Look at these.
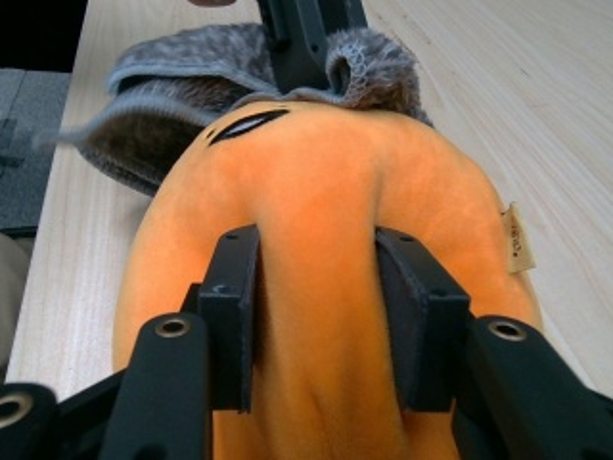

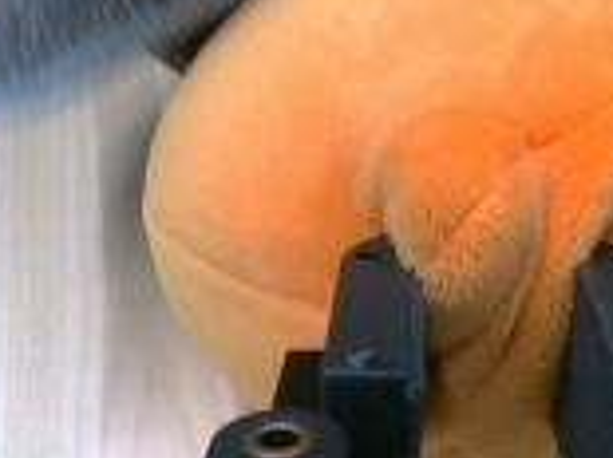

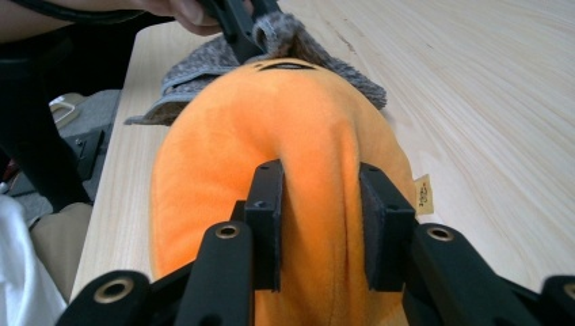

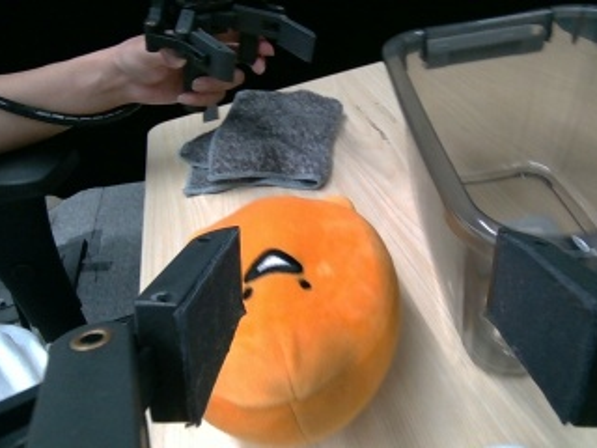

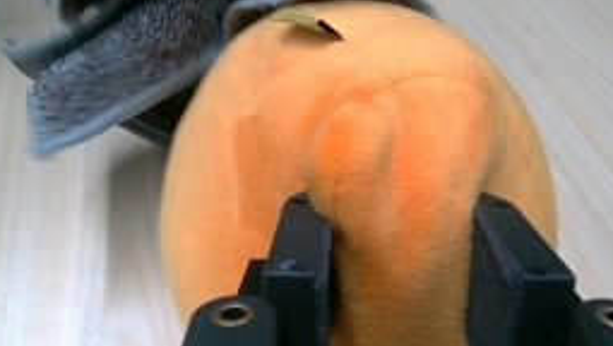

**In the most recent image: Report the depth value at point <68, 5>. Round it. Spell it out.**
eighteen centimetres

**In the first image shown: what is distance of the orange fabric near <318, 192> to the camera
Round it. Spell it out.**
nine centimetres

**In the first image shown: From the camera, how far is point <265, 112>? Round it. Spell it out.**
twelve centimetres

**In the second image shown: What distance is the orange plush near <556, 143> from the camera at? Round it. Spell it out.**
nine centimetres

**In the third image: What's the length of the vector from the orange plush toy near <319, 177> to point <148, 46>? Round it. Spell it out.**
forty centimetres

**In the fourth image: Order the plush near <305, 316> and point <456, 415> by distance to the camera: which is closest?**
the plush near <305, 316>

